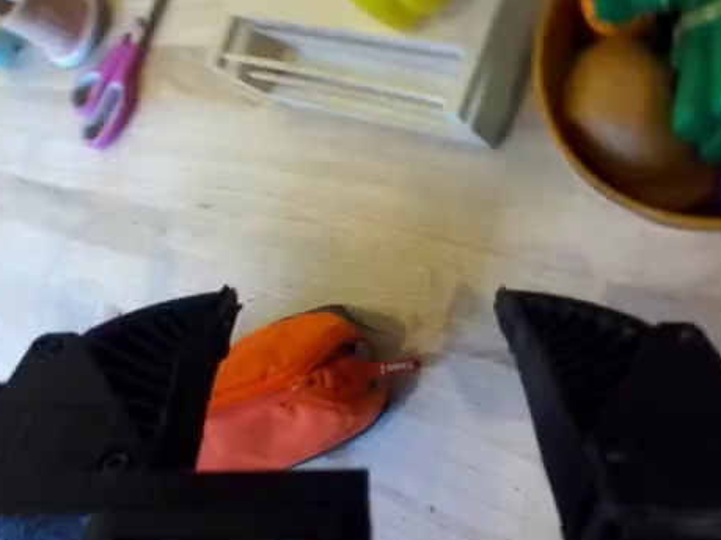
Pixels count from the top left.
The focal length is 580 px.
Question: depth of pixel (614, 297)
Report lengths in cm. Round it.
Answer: About 31 centimeters.

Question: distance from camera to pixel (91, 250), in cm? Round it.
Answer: About 53 centimeters.

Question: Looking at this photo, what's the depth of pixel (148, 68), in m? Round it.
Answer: About 0.52 meters.

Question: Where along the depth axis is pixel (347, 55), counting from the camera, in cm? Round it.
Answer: About 37 centimeters.

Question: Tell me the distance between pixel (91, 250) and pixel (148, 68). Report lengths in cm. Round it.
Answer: About 18 centimeters.

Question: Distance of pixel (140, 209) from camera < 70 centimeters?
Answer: Yes.

